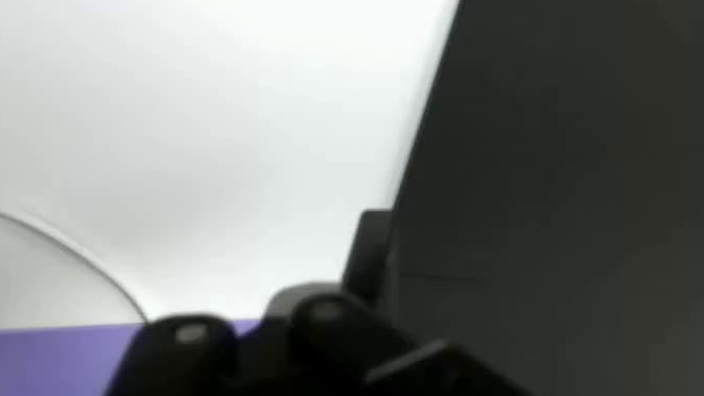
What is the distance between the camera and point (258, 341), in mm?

121mm

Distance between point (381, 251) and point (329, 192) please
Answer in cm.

39.2cm

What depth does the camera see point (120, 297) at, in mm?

547mm

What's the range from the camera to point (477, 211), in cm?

55.6cm

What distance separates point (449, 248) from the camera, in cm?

57.0cm

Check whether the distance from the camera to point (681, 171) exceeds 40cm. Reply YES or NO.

YES

